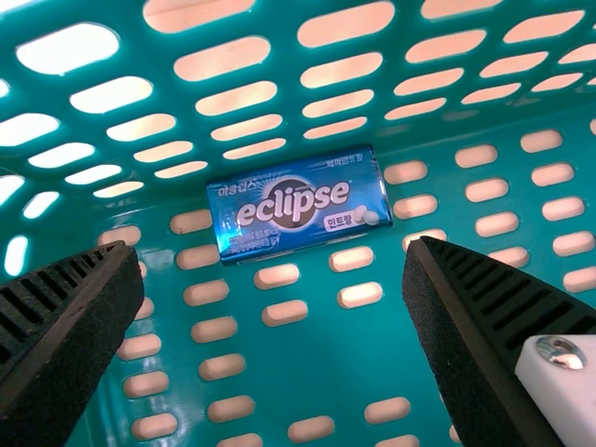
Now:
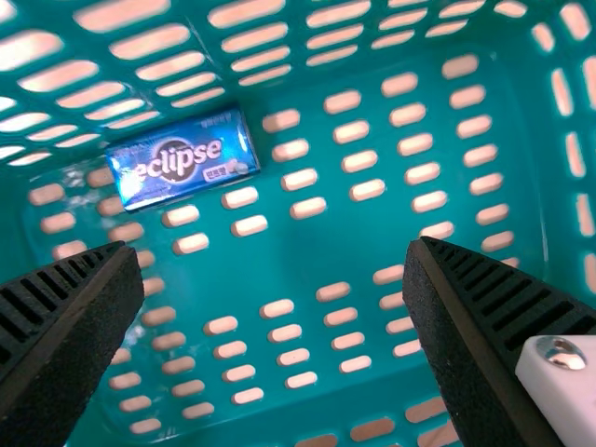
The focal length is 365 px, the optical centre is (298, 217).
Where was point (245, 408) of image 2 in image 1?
out of view
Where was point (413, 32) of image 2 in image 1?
[579, 76]
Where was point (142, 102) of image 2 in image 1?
[279, 122]
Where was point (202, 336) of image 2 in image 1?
[285, 441]
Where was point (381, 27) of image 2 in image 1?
[561, 60]
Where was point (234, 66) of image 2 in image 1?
[396, 88]
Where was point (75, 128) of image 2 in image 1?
[191, 149]
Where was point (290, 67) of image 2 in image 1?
[445, 101]
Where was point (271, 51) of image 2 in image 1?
[442, 74]
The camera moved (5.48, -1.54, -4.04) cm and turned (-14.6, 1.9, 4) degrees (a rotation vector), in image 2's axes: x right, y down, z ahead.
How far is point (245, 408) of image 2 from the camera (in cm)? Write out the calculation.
Same point in image 1: out of view, so can't triangulate
Depth: about 24.1 cm
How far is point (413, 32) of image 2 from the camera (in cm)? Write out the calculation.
Same point in image 1: (579, 76)
Lens distortion: small
Corrected for the turn = (579, 76) rotated by (14.6, -1.9, -4) degrees = (586, -63)
Shift in x = 586 - 413 = 173 px
Pixels from centre = 586 - 298 = 288 px
Depth = (focal length * move right - pixels from centre * move ahead) / shift = (365 * 5.48 - 288 * (-4.04)) / 173 = (2000.2 - (-1163.52)) / 173 = 3163.72 / 173 = 18.3 cm
